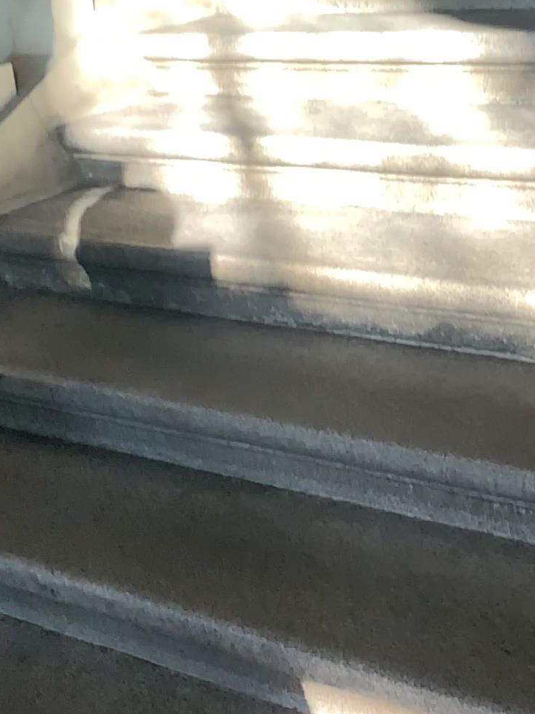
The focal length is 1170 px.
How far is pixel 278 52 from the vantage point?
2685 millimetres

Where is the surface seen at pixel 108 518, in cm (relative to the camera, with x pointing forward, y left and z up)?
(186, 25, -25)

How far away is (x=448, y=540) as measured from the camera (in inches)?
66.6

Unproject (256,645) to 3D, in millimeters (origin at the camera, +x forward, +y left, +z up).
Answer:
(1571, 14, -384)

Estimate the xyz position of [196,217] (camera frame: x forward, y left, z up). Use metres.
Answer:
(2.35, 0.14, 0.28)

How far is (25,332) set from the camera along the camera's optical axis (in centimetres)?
227

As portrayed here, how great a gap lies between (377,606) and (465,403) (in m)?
0.38

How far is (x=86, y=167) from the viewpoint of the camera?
2601 mm

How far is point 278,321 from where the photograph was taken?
2088 mm

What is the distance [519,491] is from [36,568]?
719 millimetres

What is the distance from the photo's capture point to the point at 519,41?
7.92 ft

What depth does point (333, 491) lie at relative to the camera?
1811 millimetres

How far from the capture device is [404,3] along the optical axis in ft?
8.81

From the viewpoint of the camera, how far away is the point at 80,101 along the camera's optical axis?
2.76m
